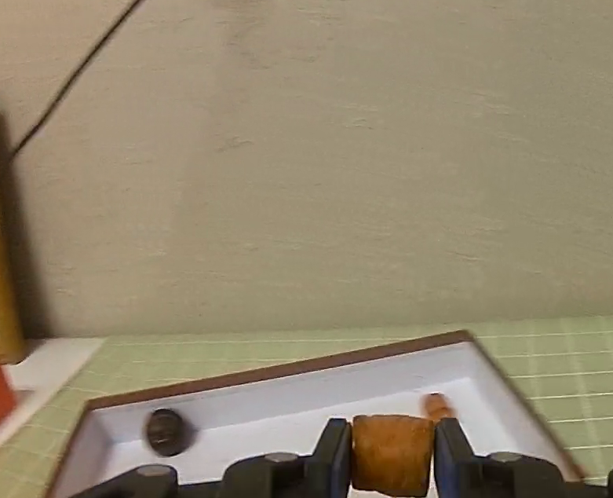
the spot at (238, 126) depth (from camera):
60.6 cm
the spot at (302, 306) vs the spot at (525, 67) nearer camera:
the spot at (525, 67)
direct distance the spot at (194, 375)–the spot at (532, 441):
34.1 cm
the spot at (158, 258) camera distance:
68.1 cm
